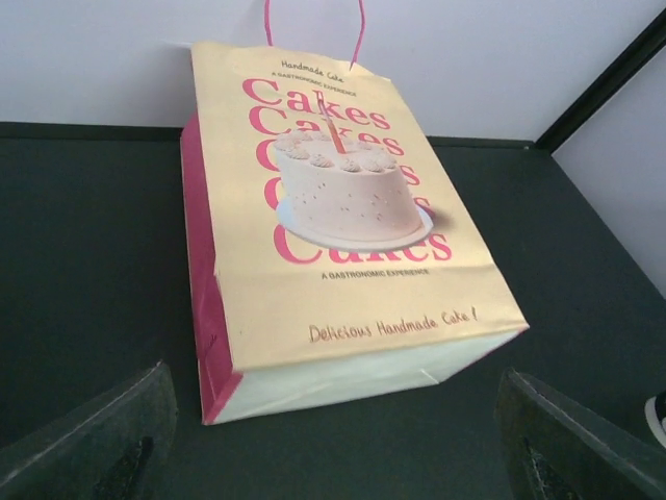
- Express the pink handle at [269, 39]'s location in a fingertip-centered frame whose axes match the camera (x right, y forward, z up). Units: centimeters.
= (-6.1, 28.1, 23.2)
